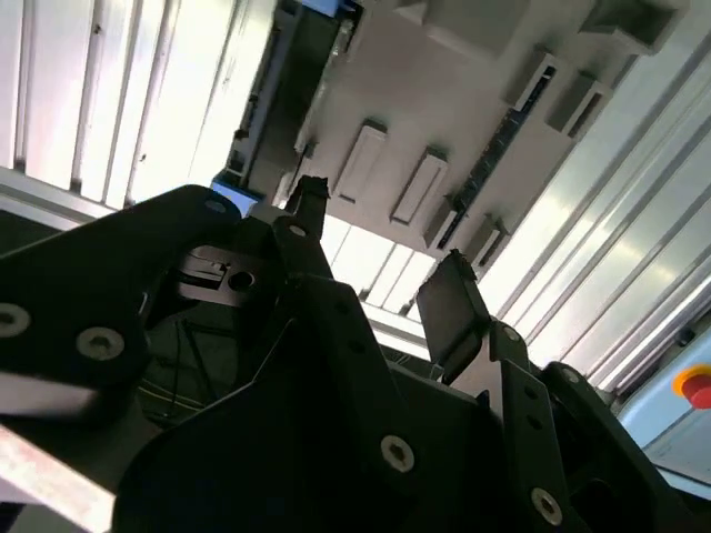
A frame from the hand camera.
**If I'm looking through this camera, how far away is point (483, 392), in m? Round it.**
0.10

**Please identify which of point (278, 400) and point (181, 70) is nearest the camera.**
point (278, 400)

**What depth does the camera see point (286, 396) at, in m? Round it.**
0.07

**For point (658, 87) and point (640, 421), which is farther from the camera?**
point (640, 421)

**For this image, determine the depth of point (420, 345). Measure in m. Round it.**
0.41

**distance point (483, 392) and point (181, 70)
Measure in m. Round it.**
0.28

